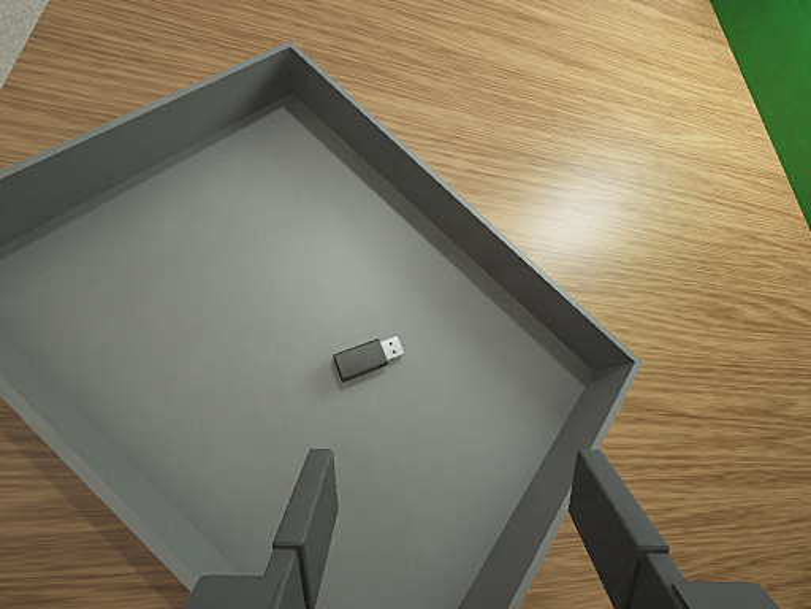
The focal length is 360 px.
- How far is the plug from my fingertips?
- 11.8 centimeters.
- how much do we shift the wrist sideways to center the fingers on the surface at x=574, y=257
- 12.0 centimeters right.
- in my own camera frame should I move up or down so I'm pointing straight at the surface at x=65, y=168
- Up.
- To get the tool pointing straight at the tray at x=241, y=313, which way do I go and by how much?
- 11.2 centimeters left, then 0.8 centimeters up.
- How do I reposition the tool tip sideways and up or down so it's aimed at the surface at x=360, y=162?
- 5.2 centimeters left, then 9.5 centimeters up.
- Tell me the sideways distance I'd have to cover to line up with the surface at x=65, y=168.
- 19.2 centimeters left.
